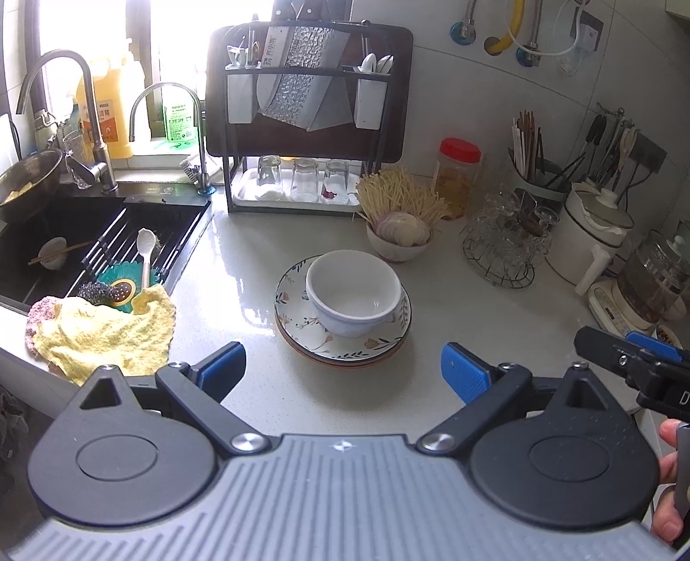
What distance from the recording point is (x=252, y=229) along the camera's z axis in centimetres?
59.8

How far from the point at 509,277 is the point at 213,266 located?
1.802 feet

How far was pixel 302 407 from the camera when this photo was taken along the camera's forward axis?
1.198 ft

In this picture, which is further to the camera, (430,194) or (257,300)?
(430,194)

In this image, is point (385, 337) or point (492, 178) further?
point (492, 178)

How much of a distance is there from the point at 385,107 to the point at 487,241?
29.8 centimetres

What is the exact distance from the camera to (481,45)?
20.32 inches

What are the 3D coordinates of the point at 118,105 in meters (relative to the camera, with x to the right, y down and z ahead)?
(-0.567, -0.416, 0.586)

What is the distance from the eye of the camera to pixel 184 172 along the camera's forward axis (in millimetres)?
736

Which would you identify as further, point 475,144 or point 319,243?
point 475,144

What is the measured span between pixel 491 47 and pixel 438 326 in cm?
58.7

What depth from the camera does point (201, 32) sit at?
0.59m

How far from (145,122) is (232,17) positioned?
38.5 cm

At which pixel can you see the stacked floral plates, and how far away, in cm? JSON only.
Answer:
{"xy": [345, 345], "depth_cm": 40.1}

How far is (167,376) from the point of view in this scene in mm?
83

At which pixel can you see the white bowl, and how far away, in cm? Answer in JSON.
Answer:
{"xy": [352, 292], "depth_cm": 46.7}

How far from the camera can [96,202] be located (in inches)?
25.41

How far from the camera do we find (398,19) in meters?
0.50

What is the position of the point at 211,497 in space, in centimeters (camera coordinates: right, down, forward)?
(-2.2, 3.8, 4.1)
